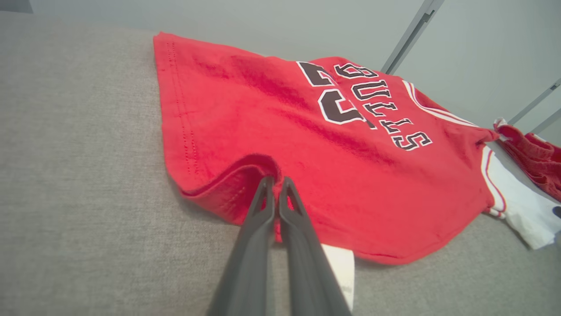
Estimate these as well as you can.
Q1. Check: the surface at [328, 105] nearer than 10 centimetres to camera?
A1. no

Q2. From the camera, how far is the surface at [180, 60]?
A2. 20.6 centimetres

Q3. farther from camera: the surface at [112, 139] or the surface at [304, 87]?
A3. the surface at [304, 87]

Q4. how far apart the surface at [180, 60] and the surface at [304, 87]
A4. 12.2 centimetres

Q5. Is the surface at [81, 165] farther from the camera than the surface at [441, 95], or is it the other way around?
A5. the surface at [441, 95]

